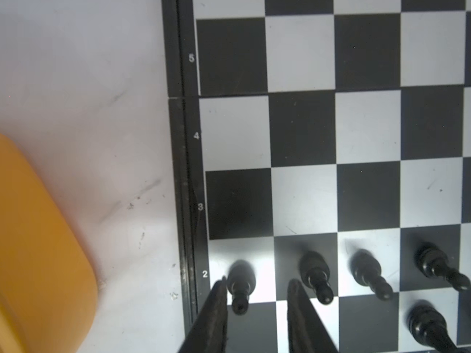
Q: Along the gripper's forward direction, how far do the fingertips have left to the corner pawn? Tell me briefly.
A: 2.9 cm more.
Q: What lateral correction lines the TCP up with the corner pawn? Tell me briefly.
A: Just about 0.8 cm to the left.
